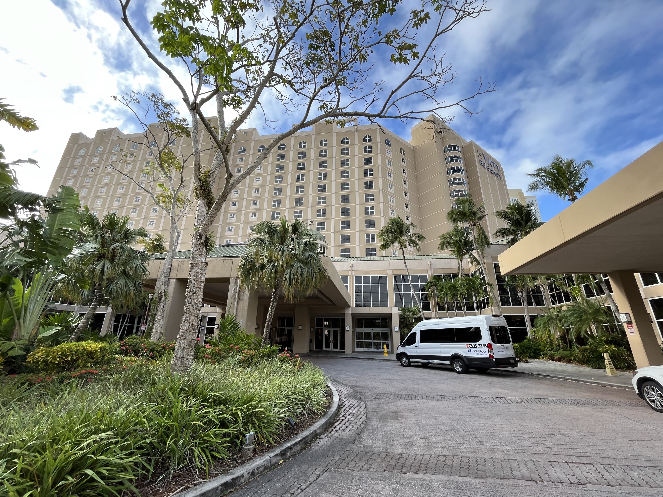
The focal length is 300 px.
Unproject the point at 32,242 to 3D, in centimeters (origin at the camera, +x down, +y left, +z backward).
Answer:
(-16, 753, -744)

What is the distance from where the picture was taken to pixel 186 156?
5820cm

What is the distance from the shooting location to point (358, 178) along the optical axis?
4633 centimetres

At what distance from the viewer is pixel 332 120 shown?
357 inches

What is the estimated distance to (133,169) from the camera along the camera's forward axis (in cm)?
5327

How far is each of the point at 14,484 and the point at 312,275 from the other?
11300mm

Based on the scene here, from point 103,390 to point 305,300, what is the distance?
20742mm

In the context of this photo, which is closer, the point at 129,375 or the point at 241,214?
the point at 129,375

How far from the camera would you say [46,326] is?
10.6 meters

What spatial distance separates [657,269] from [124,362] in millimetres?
19141

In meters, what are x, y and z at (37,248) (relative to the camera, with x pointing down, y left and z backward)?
(0.01, 7.43, -7.47)

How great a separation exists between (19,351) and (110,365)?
209cm

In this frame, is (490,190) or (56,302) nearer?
(56,302)

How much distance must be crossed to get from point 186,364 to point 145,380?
0.75 metres

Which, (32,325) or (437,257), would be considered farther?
(437,257)

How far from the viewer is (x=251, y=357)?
9750mm

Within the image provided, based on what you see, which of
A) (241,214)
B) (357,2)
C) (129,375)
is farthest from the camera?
(241,214)

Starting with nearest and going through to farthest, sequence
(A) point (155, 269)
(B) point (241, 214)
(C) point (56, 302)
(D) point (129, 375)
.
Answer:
(D) point (129, 375) < (A) point (155, 269) < (C) point (56, 302) < (B) point (241, 214)

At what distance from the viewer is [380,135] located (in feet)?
160

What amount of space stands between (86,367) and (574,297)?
77.2 ft

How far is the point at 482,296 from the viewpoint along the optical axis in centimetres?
2294

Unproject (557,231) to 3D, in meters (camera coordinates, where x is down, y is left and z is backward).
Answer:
(-0.50, -6.62, -8.71)

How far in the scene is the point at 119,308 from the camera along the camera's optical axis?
1576cm
